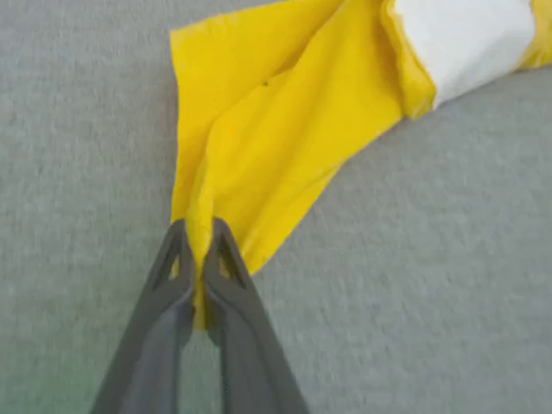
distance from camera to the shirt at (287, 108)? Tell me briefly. From the lens, the shirt at (287, 108) is about 5.7 in away.
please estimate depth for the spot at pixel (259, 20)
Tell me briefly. Looking through the camera, the spot at pixel (259, 20) is about 6.3 in away.
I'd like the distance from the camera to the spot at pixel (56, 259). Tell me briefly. Relative to the camera, the spot at pixel (56, 259) sits at a depth of 4.6 in.
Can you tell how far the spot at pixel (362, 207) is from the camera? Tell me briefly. The z-distance from the camera to the spot at pixel (362, 207) is 6.0 in.
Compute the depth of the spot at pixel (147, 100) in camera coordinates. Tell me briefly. Seen from the camera, the spot at pixel (147, 100) lies at a depth of 6.0 in.
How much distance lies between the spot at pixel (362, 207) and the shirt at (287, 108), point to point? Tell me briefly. The distance separating the spot at pixel (362, 207) and the shirt at (287, 108) is roughly 1.8 in.
